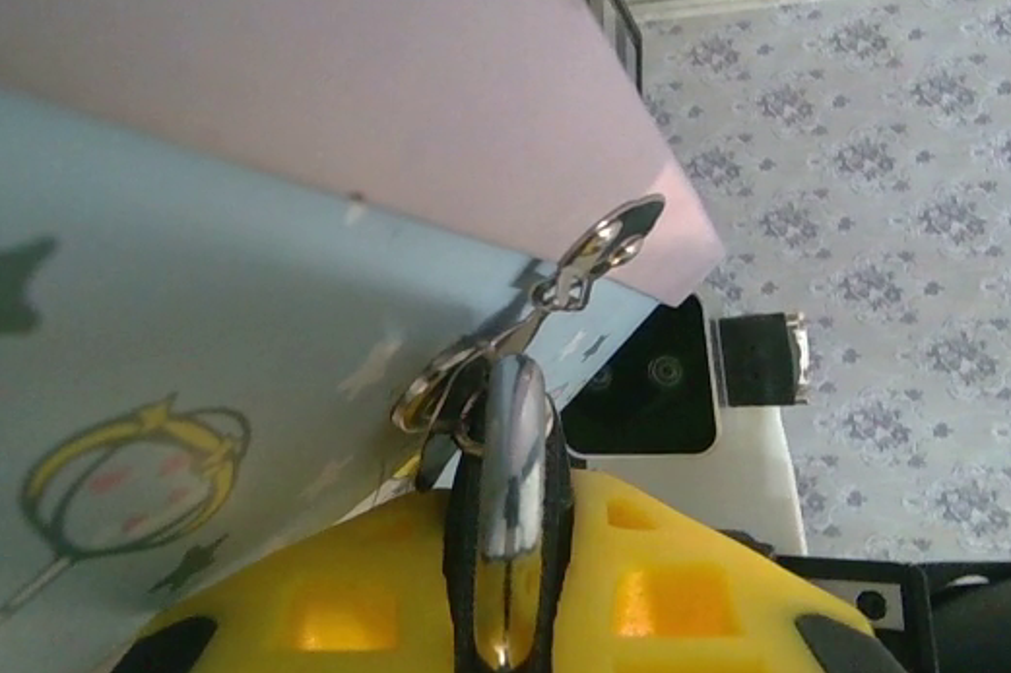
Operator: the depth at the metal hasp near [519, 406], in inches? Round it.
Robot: ~3 inches
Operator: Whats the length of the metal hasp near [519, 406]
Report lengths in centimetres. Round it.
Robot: ~3 centimetres
